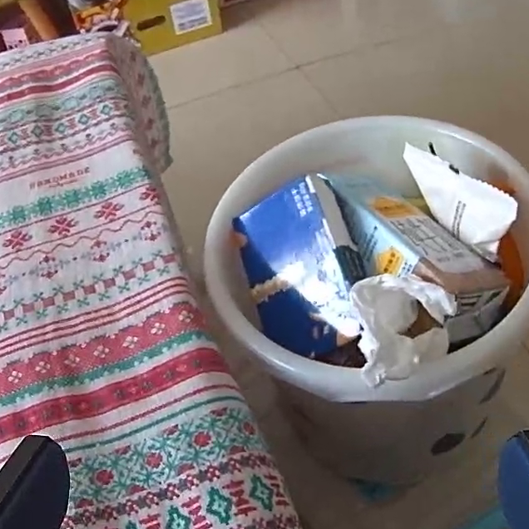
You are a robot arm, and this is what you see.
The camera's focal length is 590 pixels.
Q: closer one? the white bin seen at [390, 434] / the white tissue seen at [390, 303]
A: white tissue
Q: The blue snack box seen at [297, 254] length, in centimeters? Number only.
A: 9.6
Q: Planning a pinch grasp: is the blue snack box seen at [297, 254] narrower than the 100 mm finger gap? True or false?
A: true
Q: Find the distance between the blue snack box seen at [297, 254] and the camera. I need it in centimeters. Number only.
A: 31.9
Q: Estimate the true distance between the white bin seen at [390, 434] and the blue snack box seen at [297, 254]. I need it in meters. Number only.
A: 0.140
